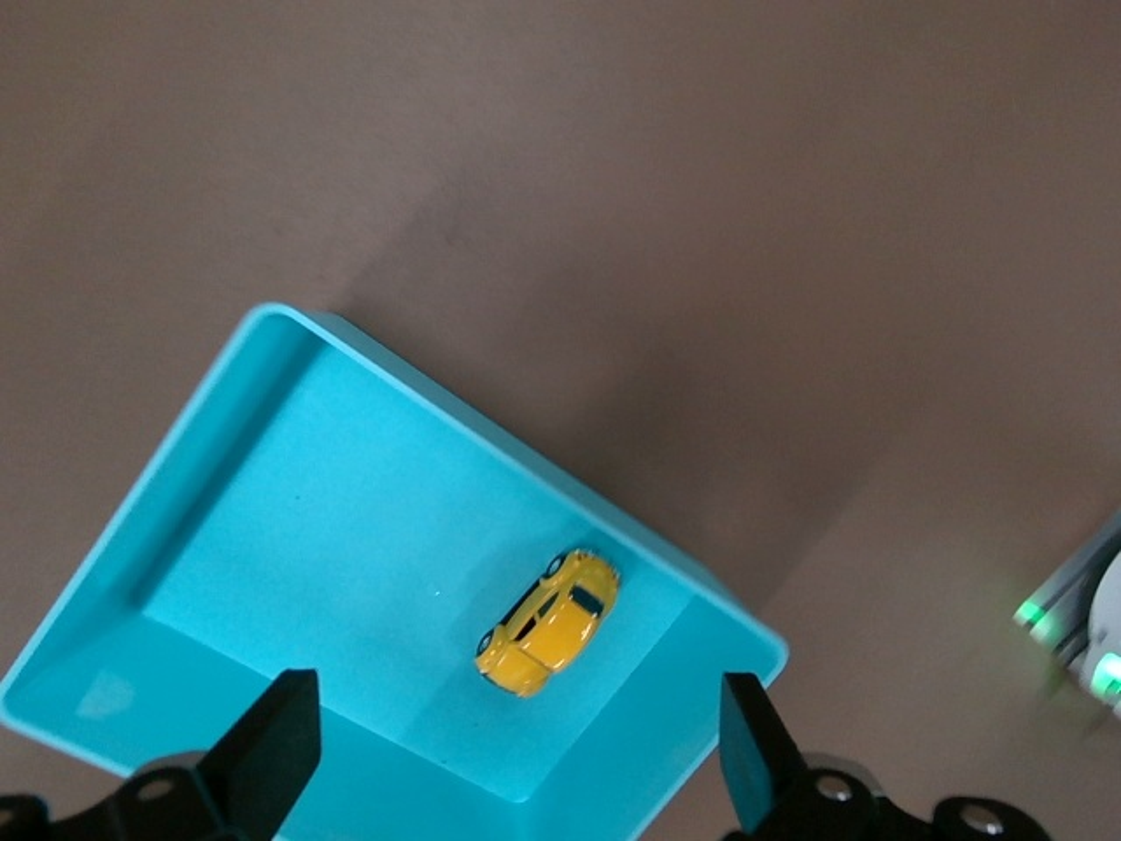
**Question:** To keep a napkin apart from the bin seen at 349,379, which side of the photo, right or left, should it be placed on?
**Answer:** right

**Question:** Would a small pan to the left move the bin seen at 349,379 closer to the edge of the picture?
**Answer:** no

